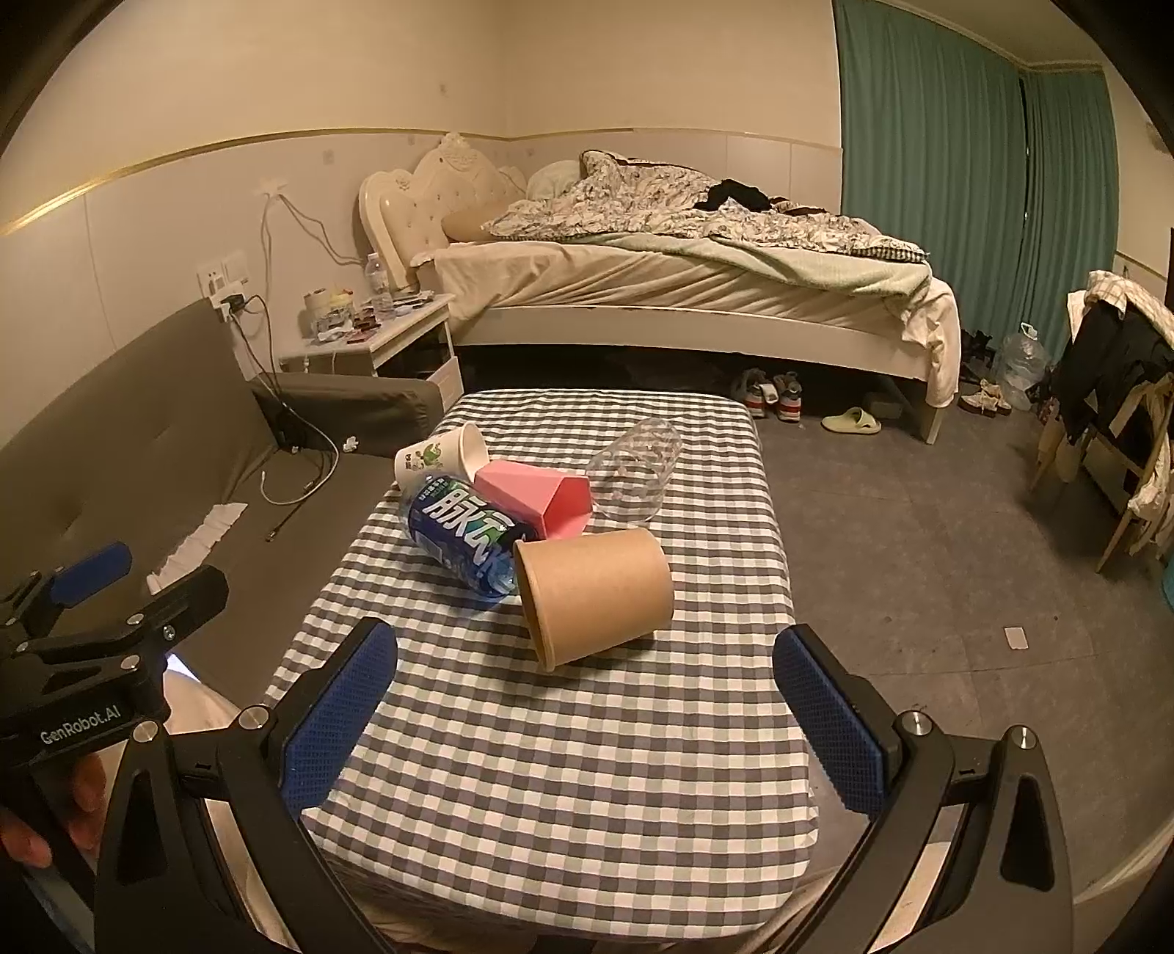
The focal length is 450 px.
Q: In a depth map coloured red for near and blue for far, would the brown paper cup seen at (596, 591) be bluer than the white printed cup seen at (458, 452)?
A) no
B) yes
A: A)
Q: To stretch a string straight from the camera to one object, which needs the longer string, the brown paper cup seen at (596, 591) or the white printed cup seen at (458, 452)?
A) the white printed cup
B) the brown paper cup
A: A)
